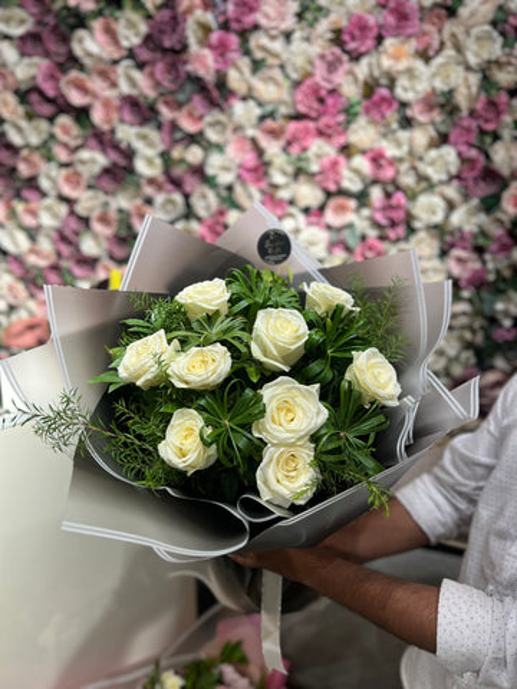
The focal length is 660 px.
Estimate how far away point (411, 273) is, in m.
0.73
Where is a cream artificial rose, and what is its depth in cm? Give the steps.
Position in the image: (289, 412)
Edge pixels: (262, 438), (318, 385)
Size in pixels = √((318 − 262)² + (438 − 385)²) = 77 px
Physical size ≈ 7.6 cm
Depth = focal length × physical size / size in pixels = 660 × 7.6 / 77 = 65.1 cm
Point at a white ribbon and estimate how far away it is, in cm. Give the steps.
Position in the image: (272, 620)
Edge pixels: (267, 570), (273, 669)
Size in pixels = √((273 − 267)² + (669 − 570)²) = 99 px
Physical size ≈ 12.3 cm
Depth = focal length × physical size / size in pixels = 660 × 12.3 / 99 = 82.0 cm
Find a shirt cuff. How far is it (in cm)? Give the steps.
Position in the image: (463, 627)
Edge pixels: (463, 584), (463, 673)
Size in pixels = 673 − 584 = 89 px
Physical size ≈ 10.1 cm
Depth = focal length × physical size / size in pixels = 660 × 10.1 / 89 = 74.9 cm
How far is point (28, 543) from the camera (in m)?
0.81
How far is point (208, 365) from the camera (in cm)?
65.7
